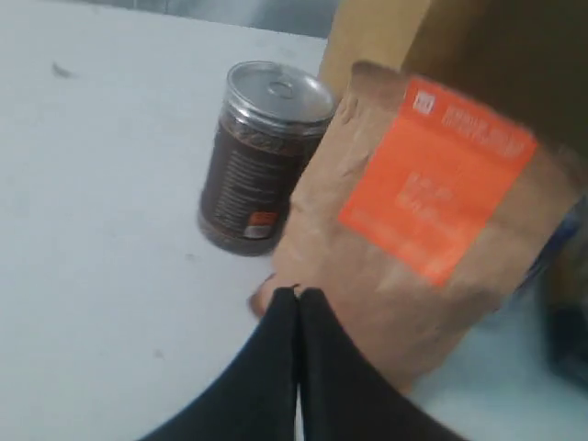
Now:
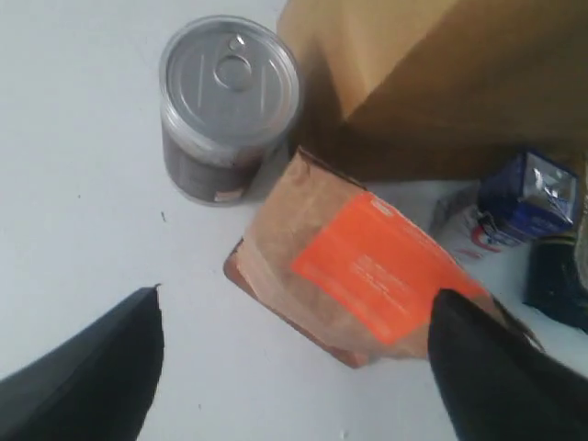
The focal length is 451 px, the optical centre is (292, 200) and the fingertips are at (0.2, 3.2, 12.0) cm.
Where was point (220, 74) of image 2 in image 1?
[272, 89]
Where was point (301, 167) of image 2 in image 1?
[350, 101]
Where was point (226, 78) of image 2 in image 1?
[276, 91]
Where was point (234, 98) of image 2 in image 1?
[284, 101]
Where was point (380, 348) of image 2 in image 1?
[432, 295]
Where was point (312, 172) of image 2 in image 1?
[360, 103]
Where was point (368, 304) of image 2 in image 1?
[419, 240]
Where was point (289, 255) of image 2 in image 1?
[339, 202]
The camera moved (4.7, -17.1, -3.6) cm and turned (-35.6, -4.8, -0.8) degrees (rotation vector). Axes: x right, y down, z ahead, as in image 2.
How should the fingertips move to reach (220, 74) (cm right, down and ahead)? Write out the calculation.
Match in image 1: (272, 89)
Lens distortion: small
Corrected for the turn = (272, 89) rotated by (35.6, 4.8, 0.8) degrees = (316, -327)
Disparity in y = -327 - 74 = -401 px
Pixels from centre = -327 - 200 = -527 px
Depth = (focal length × move down - pixels from centre × move ahead) / disparity = (451 × (-17.1) - (-527) × (-3.6)) / (-401) = (-7712.1 - 1897.2) / (-401) = -9609.3 / (-401) = 24.0 cm
Right of the camera = (x - centre x) × depth / focal length = (220 - 292) × 24.0 / 451 = -3.8 cm
Down from the camera = (y - centre y) × depth / focal length = (74 - 200) × 24.0 / 451 = -6.7 cm
Offset = (right, down, depth) - fingertips = (-3.8, -6.7, 24.0) - (0.2, 3.2, 12.0) = (-4.0, -9.9, 12.0) cm
Between the fingers? no
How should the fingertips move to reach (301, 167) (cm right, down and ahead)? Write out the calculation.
Match in image 1: (350, 101)
Lens distortion: small
Corrected for the turn = (350, 101) rotated by (35.6, 4.8, 0.8) degrees = (432, -306)
Disparity in y = -306 - 167 = -473 px
Pixels from centre = -306 - 200 = -506 px
Depth = (focal length × move down - pixels from centre × move ahead) / disparity = (451 × (-17.1) - (-506) × (-3.6)) / (-473) = (-7712.1 - 1821.6) / (-473) = -9533.7 / (-473) = 20.2 cm
Right of the camera = (x - centre x) × depth / focal length = (301 - 292) × 20.2 / 451 = 0.4 cm
Down from the camera = (y - centre y) × depth / focal length = (167 - 200) × 20.2 / 451 = -1.5 cm
Offset = (right, down, depth) - fingertips = (0.4, -1.5, 20.2) - (0.2, 3.2, 12.0) = (0.2, -4.7, 8.2) cm
Between the fingers? no
